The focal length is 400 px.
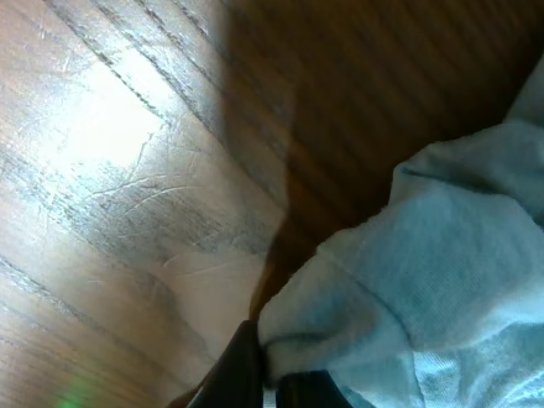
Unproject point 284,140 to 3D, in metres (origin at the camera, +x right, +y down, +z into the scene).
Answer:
(0.003, -0.017, 0.109)

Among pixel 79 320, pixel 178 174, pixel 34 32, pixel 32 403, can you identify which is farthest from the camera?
pixel 32 403

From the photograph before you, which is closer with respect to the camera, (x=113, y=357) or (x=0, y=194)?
(x=0, y=194)

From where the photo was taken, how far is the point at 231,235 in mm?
124

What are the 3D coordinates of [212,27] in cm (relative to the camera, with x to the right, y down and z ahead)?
(-1.4, -4.1, 9.3)

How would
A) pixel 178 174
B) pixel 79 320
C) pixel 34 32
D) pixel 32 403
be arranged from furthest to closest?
1. pixel 32 403
2. pixel 79 320
3. pixel 178 174
4. pixel 34 32

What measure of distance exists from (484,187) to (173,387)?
0.137 meters

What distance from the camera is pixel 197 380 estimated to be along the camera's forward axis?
0.162m

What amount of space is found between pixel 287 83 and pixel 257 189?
0.103 ft

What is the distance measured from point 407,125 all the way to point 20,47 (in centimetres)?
9.8

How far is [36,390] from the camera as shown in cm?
16.0

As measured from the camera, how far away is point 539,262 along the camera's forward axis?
0.309 feet

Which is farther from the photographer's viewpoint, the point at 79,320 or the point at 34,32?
the point at 79,320

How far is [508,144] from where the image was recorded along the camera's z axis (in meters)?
0.099

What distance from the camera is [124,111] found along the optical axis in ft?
0.335

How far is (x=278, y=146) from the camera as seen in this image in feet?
0.359

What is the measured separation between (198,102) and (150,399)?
13.0 cm

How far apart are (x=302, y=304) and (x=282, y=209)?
1.36 inches

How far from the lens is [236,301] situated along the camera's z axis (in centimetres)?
13.9

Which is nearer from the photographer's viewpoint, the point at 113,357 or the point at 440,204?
the point at 440,204

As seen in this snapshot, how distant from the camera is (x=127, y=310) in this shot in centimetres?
13.9

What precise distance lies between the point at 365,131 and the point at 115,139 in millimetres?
67

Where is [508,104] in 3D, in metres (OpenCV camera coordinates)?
(0.063, -0.027, 0.107)
